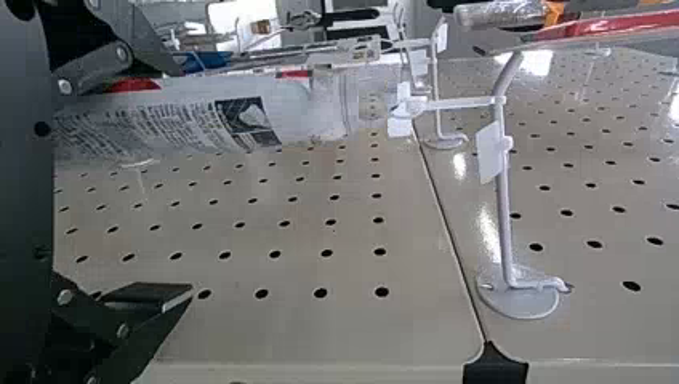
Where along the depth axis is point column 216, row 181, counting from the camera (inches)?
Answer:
11 in
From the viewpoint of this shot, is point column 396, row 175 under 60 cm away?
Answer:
yes
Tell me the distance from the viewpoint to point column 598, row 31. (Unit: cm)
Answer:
23 cm
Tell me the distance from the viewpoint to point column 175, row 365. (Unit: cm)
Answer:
14 cm
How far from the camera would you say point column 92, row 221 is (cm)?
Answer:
24 cm
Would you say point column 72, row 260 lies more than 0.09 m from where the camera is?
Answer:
yes
